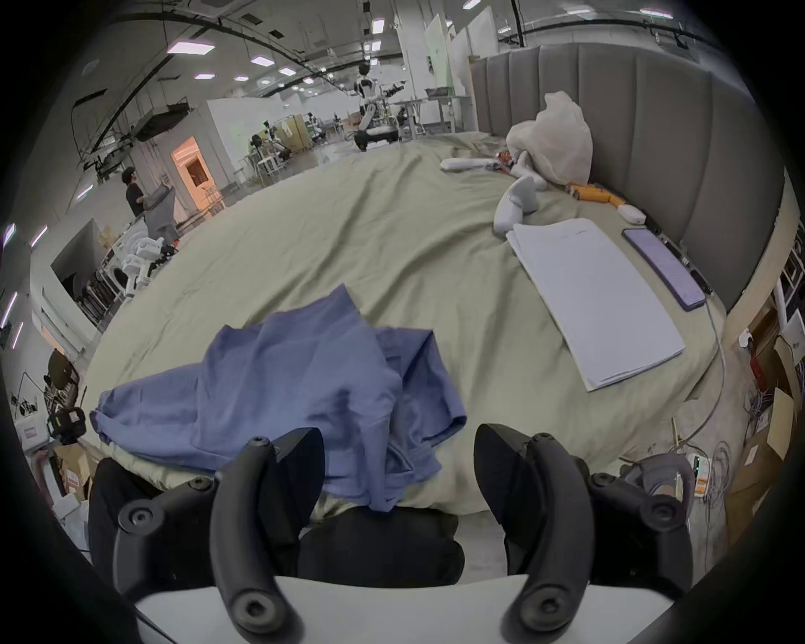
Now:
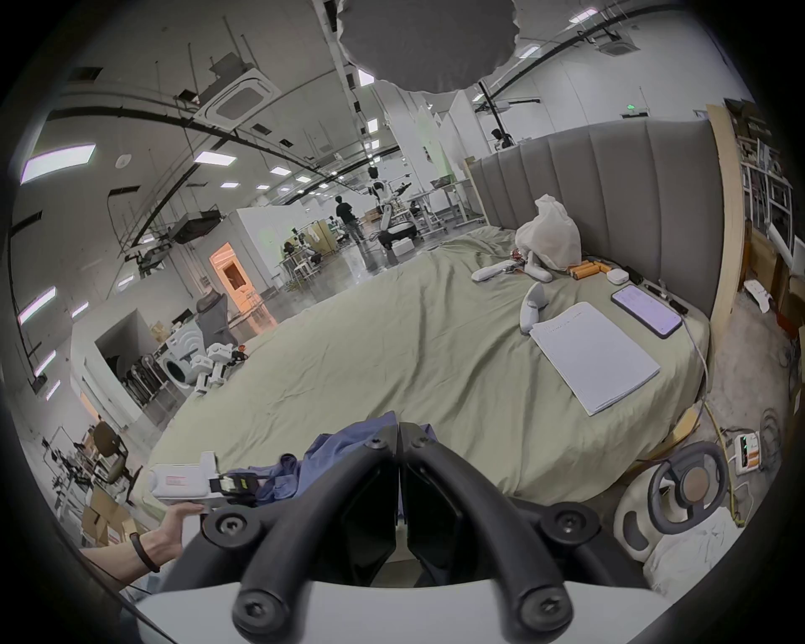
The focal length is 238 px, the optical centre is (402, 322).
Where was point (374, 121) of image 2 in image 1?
[381, 21]
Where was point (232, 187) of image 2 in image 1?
[206, 79]
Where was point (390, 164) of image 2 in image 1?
[388, 69]
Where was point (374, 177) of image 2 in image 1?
[363, 74]
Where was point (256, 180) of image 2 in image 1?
[234, 71]
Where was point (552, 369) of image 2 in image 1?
[535, 294]
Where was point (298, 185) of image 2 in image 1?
[280, 78]
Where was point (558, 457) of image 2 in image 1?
hidden
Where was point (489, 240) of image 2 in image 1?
[474, 140]
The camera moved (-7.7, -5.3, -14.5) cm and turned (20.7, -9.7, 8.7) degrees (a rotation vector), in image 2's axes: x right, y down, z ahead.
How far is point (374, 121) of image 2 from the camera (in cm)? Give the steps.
In image 1: (381, 21)
Lens distortion: too large to triangulate
Depth ≈ 516.2 cm
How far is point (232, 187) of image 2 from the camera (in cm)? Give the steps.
In image 1: (206, 79)
Lens distortion: too large to triangulate
Depth ≈ 538.8 cm
